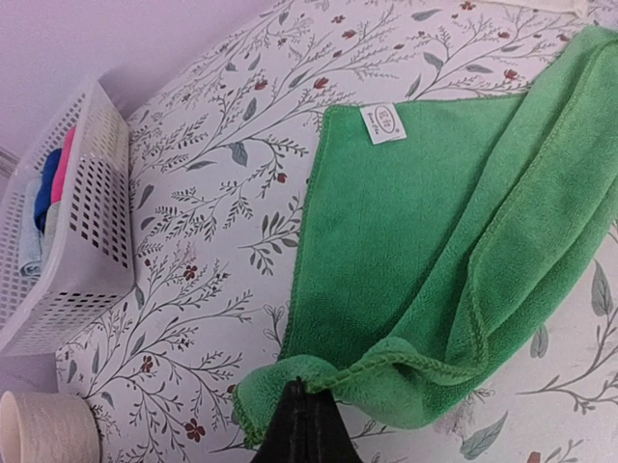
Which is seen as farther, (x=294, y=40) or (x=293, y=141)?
(x=294, y=40)

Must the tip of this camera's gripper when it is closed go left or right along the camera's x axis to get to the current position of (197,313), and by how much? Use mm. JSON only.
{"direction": "left", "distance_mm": 84}

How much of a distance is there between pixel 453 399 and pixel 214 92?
0.38m

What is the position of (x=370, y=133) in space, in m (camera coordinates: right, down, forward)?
(0.046, -0.067, 0.228)

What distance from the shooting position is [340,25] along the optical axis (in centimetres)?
30.9

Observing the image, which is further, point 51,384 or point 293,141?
point 51,384

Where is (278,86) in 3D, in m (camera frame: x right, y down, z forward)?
(-0.027, -0.140, 0.307)

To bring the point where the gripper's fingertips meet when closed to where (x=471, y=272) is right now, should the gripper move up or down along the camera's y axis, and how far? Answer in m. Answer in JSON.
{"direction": "up", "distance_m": 0.028}

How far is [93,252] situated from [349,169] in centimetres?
21.1

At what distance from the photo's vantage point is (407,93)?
0.23 meters

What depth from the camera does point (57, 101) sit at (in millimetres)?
396

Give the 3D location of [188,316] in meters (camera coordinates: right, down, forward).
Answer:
(-0.092, 0.071, 0.241)

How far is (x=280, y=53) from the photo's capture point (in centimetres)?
33.2

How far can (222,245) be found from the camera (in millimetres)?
253

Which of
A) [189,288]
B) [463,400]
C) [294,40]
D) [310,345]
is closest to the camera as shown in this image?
[463,400]

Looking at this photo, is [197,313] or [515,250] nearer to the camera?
[515,250]

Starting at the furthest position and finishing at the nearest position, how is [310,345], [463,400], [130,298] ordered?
[130,298]
[310,345]
[463,400]

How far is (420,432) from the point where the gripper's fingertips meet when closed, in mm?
97

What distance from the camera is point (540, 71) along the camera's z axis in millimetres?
189

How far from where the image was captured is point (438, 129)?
0.21m

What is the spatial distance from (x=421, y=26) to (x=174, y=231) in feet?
0.99

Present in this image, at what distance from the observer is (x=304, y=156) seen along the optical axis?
0.25 m

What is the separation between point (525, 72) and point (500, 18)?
7.9cm

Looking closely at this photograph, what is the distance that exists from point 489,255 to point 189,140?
0.31m

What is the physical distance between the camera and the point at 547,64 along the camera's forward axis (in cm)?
18.8

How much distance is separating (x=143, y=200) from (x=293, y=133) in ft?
0.61

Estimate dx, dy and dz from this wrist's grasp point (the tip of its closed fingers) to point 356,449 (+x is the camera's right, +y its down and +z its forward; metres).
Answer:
(0.028, 0.072, 0.060)
